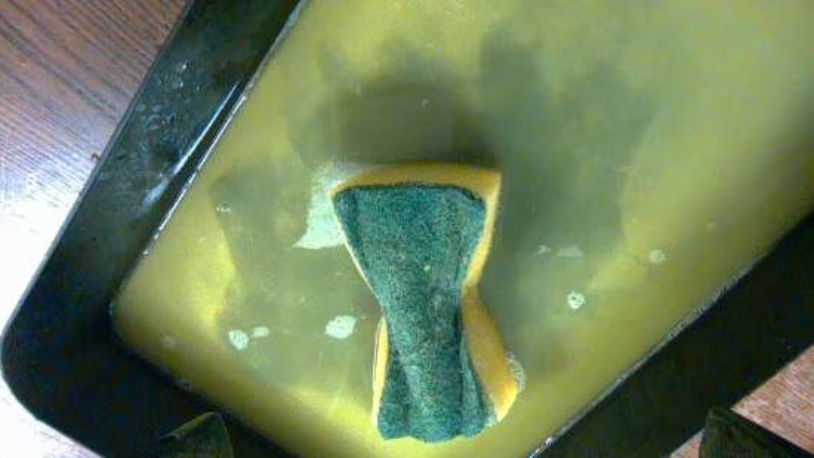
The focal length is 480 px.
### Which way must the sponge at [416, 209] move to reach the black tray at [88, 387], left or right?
Left

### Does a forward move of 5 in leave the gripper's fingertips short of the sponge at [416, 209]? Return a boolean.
False

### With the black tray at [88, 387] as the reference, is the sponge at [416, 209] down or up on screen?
Up

